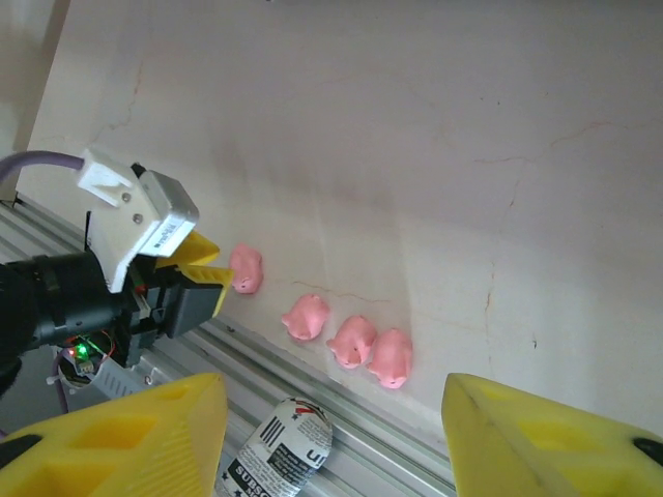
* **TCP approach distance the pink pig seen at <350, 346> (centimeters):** 19.1
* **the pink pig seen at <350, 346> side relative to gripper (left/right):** right
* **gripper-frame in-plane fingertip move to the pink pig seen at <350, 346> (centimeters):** right 1.4, down 14.7
